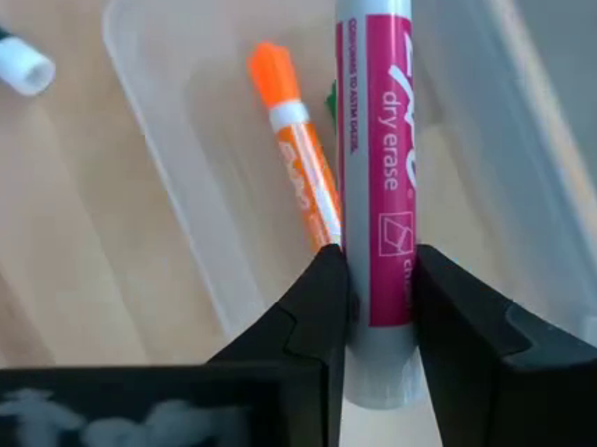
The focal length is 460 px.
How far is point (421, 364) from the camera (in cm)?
10.0
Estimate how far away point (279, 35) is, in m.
0.21
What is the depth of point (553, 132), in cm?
22.5
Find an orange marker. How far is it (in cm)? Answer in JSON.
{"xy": [295, 155], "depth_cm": 19.5}
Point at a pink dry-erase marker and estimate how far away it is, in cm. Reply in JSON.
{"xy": [375, 155], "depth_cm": 9.5}
